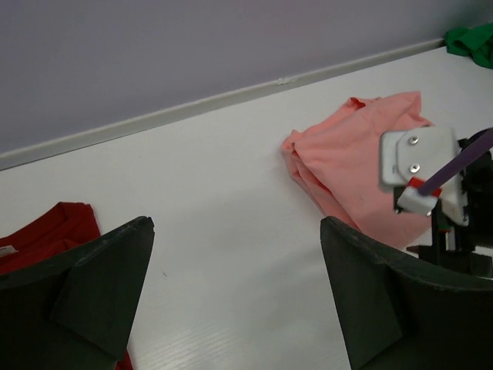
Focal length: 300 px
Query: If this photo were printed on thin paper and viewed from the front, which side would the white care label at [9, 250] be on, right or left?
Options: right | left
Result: left
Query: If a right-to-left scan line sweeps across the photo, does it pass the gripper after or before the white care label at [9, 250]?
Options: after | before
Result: before
